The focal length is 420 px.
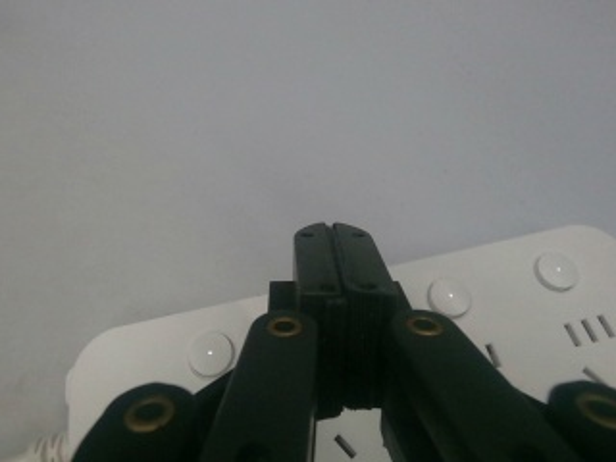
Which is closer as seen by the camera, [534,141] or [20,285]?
[20,285]

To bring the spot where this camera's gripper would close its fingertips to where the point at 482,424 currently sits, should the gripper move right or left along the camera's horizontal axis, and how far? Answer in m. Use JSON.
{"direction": "right", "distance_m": 0.019}

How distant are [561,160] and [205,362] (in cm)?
20.6

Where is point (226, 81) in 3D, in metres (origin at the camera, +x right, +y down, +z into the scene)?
(-0.048, -0.087, 0.242)

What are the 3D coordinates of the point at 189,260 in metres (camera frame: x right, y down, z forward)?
(-0.054, 0.014, 0.186)

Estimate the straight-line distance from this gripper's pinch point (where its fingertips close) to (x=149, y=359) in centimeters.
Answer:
6.9

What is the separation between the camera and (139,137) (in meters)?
0.219

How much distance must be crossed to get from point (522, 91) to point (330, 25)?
12.4cm

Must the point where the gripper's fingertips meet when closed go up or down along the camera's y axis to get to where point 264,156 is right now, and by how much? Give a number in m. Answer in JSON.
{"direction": "up", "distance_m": 0.045}

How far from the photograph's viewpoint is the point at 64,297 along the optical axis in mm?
175

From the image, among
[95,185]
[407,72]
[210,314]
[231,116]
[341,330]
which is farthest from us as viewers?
[407,72]

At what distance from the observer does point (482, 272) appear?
156mm

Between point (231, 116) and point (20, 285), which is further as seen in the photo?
point (231, 116)

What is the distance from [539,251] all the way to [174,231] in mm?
153

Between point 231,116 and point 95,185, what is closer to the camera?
point 95,185

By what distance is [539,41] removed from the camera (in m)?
0.273

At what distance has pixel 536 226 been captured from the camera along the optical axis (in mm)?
206

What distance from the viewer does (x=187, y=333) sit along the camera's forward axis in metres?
0.140

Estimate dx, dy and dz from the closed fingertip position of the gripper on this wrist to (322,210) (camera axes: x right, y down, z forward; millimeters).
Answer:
(4, -16, 91)

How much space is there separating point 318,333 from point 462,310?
0.292 ft

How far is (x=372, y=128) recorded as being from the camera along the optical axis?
0.756ft

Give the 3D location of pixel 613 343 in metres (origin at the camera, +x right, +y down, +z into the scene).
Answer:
(0.102, 0.038, 0.146)

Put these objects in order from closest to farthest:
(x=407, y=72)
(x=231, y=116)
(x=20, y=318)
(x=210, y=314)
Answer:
(x=210, y=314) < (x=20, y=318) < (x=231, y=116) < (x=407, y=72)

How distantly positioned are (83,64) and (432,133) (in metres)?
0.209

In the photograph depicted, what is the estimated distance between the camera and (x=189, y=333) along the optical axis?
0.458ft

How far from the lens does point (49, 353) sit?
0.535 feet

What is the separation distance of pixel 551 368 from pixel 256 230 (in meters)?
0.126
